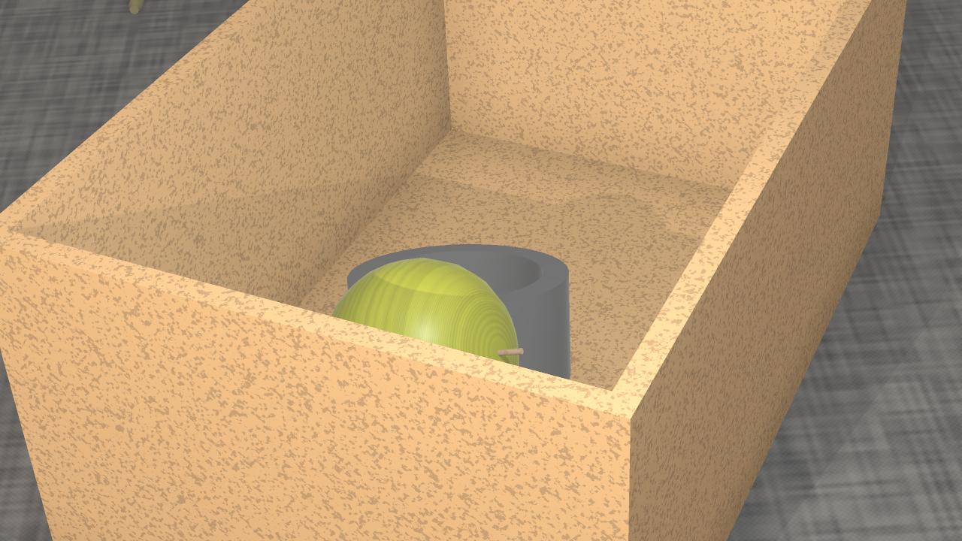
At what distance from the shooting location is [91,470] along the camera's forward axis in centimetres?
67.6

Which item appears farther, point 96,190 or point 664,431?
point 96,190

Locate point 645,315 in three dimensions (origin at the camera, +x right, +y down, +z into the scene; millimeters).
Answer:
(82, 22, 839)

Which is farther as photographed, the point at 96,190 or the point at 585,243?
the point at 585,243

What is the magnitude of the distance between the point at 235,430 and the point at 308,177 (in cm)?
23.9

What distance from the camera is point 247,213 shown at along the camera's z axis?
788mm

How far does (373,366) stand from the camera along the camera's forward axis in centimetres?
56.8

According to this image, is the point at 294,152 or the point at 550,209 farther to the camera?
the point at 550,209

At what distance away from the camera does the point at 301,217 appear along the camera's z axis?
83.8cm

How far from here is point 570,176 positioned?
3.085 feet

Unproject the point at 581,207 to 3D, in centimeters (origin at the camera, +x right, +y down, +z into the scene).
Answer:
(5.4, -3.4, 91.6)

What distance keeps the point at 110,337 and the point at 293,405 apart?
7.7 cm

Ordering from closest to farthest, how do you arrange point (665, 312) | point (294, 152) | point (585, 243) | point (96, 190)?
1. point (665, 312)
2. point (96, 190)
3. point (294, 152)
4. point (585, 243)

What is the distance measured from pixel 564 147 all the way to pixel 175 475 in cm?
37.7

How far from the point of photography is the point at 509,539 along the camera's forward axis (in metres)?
0.589

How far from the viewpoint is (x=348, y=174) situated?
2.870 feet

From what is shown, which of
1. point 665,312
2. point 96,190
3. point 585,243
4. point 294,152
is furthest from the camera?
point 585,243

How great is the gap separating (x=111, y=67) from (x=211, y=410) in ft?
1.634

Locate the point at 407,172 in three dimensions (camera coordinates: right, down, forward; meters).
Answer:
(-0.041, -0.055, 0.942)

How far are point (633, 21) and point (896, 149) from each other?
179 mm

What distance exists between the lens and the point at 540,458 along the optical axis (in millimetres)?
559

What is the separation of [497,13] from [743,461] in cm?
32.2

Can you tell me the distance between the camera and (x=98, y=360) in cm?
63.2
